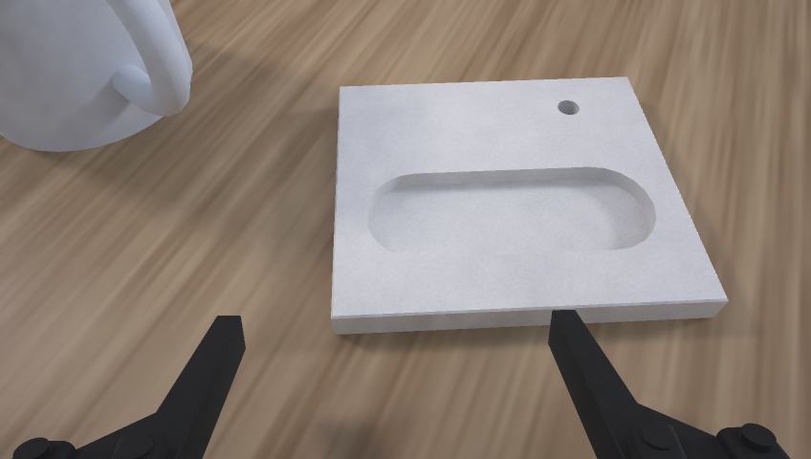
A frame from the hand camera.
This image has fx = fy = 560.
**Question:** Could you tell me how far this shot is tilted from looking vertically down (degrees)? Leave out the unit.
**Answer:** 37

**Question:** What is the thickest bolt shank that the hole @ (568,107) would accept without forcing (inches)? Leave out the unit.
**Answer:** 0.3

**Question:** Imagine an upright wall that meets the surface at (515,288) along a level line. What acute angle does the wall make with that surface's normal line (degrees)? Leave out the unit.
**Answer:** 0

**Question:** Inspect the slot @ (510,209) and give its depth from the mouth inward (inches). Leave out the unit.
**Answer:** 0.2

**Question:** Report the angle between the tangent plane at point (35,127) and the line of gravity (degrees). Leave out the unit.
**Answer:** 0

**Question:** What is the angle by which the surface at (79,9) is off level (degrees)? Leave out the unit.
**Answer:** 90

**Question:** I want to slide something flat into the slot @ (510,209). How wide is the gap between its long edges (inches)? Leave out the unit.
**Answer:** 1.2

